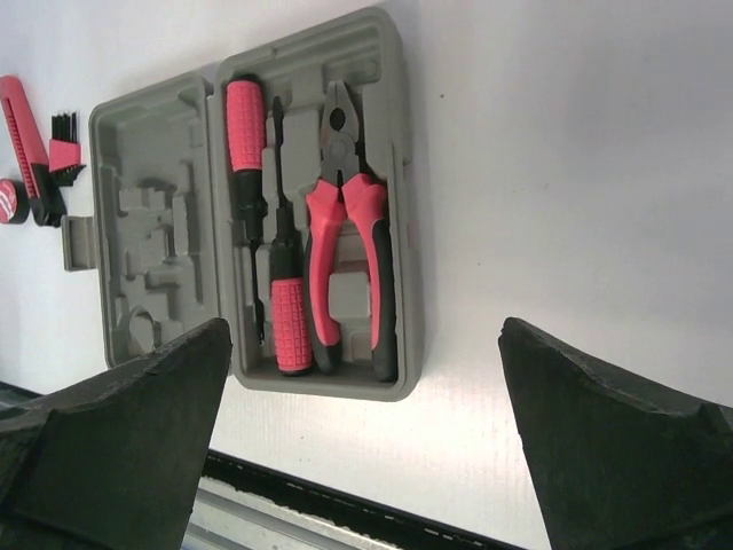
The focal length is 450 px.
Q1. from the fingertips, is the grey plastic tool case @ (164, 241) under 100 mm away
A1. Nope.

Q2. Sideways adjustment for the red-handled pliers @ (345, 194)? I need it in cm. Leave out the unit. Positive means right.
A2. -1.1

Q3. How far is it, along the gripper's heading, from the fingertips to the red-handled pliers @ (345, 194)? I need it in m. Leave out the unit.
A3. 0.101

